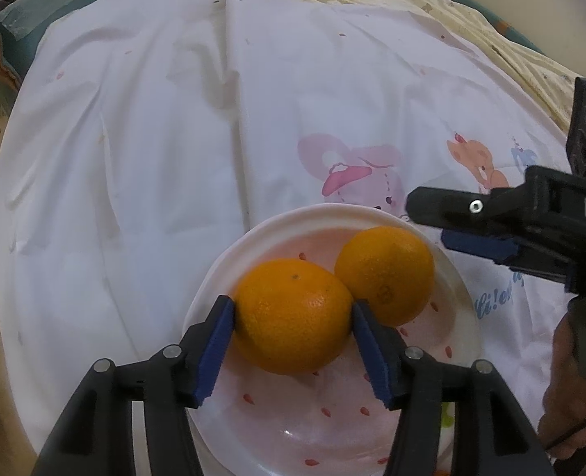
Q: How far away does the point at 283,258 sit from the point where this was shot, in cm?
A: The point at 283,258 sits about 15.7 cm away.
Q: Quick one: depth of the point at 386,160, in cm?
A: 20.8 cm.
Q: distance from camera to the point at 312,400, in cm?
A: It's roughly 13.5 cm from the lens.
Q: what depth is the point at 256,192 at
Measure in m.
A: The point at 256,192 sits about 0.168 m away.
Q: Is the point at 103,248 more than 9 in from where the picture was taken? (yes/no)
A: No.
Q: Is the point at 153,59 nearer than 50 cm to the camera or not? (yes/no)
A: Yes.
